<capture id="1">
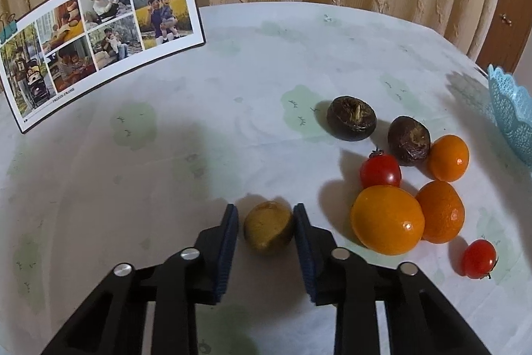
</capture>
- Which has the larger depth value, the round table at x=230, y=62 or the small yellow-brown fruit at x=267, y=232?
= round table
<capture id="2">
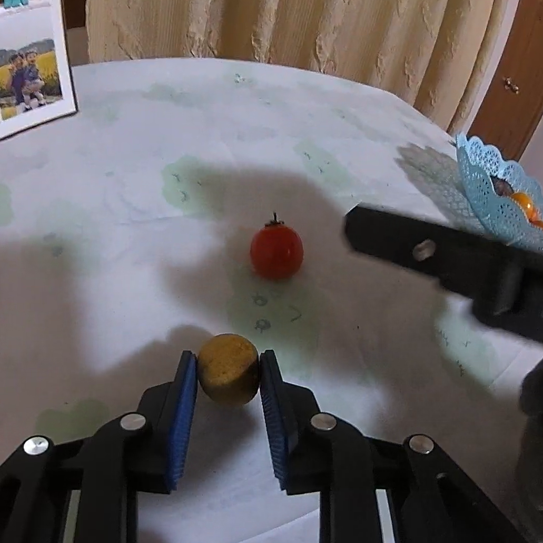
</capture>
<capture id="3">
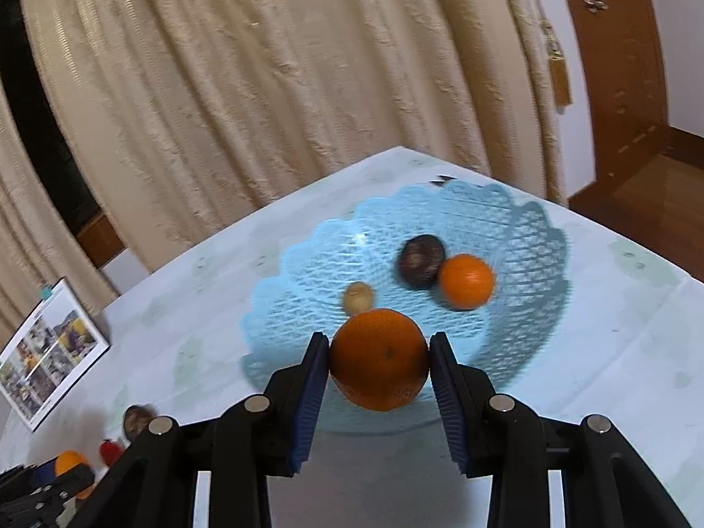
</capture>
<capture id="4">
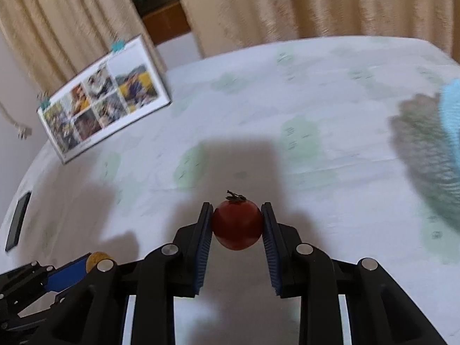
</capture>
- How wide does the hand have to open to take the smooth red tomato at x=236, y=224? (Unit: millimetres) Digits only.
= 29
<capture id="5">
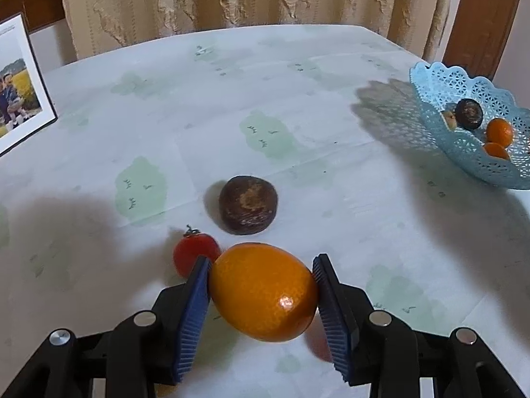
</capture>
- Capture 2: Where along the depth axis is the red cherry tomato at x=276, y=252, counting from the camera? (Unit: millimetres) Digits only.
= 162
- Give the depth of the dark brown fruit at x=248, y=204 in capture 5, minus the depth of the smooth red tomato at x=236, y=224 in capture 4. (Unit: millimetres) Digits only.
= 84
